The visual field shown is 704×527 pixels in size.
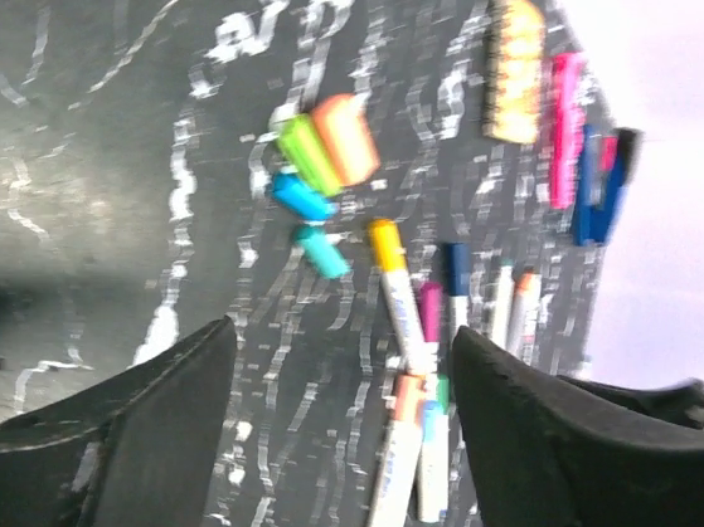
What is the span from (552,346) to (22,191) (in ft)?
1.957

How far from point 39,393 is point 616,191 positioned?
2.047ft

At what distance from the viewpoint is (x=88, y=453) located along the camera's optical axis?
0.212 ft

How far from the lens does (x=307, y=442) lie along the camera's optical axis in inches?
10.58

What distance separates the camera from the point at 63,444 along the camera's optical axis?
60 mm

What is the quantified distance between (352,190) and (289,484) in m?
0.162

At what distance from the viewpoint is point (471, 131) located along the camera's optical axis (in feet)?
1.225

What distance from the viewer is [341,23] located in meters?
0.249

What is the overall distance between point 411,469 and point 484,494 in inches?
9.98

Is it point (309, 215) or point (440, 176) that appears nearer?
point (309, 215)

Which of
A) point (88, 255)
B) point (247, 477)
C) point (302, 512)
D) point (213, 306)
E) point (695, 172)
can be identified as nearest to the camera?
point (88, 255)

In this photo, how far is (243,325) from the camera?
0.223 meters

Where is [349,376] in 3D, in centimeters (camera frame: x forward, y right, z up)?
(29.1, -0.1, -6.7)

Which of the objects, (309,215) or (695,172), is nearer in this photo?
(309,215)

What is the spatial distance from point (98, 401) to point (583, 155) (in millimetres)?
626

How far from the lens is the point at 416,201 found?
0.324 metres

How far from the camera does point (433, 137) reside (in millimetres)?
331

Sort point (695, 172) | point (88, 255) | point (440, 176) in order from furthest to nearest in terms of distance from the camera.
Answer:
point (695, 172)
point (440, 176)
point (88, 255)

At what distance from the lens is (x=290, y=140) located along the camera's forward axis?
0.726 ft

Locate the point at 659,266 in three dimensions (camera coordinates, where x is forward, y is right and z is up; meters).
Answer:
(0.759, 0.474, -0.004)

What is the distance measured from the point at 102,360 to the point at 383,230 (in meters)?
0.162

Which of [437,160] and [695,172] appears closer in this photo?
[437,160]

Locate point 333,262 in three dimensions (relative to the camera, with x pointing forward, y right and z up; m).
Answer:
(0.252, -0.010, 0.001)
